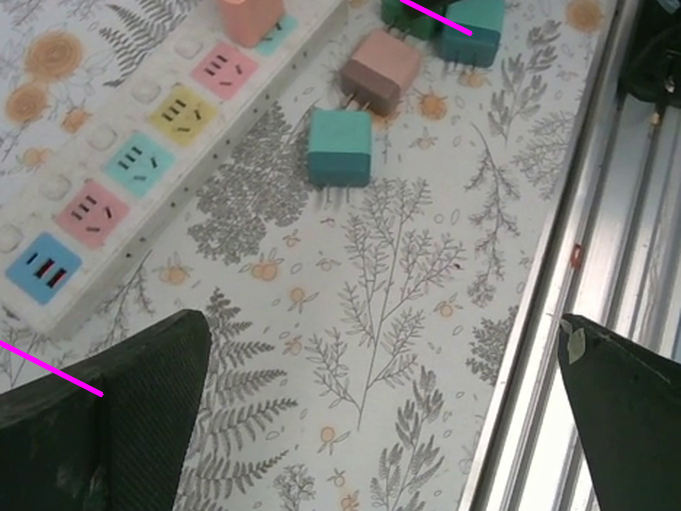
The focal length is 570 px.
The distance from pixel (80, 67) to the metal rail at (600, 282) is 15.6 inches.
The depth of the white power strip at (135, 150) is 14.5 inches.
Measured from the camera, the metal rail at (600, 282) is 14.5 inches away.
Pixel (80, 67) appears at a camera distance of 16.6 inches.
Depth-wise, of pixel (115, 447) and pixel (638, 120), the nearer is pixel (115, 447).
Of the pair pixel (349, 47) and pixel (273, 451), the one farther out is pixel (349, 47).
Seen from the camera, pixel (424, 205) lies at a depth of 15.1 inches.
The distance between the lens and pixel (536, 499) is 13.2 inches.
